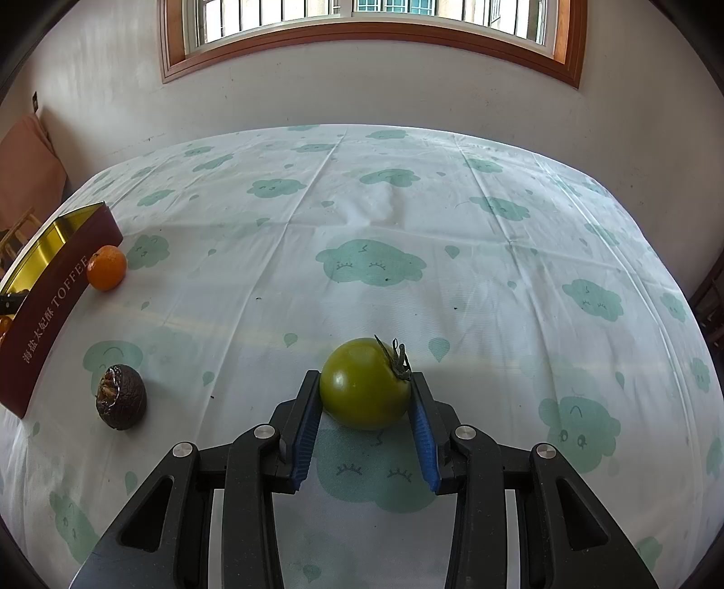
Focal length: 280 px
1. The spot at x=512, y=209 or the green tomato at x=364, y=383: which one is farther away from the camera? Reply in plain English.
In this photo, of the spot at x=512, y=209 and the green tomato at x=364, y=383, the more distant one is the spot at x=512, y=209.
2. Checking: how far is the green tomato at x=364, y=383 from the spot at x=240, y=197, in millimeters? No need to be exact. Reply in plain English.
The straight-line distance between the green tomato at x=364, y=383 and the spot at x=240, y=197 is 240 mm.
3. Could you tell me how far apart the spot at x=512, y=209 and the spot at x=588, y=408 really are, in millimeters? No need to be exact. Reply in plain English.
Measured in 3D, the distance from the spot at x=512, y=209 to the spot at x=588, y=408 is 207 mm.
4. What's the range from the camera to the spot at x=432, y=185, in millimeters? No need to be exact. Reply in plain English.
The image puts the spot at x=432, y=185 at a depth of 264 mm.
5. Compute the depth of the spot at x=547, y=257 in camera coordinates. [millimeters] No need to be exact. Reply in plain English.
The depth of the spot at x=547, y=257 is 197 mm.
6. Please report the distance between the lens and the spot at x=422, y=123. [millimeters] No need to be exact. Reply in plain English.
Along the camera's viewing axis, the spot at x=422, y=123 is 737 mm out.
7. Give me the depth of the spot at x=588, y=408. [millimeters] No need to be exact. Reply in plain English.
The depth of the spot at x=588, y=408 is 114 mm.
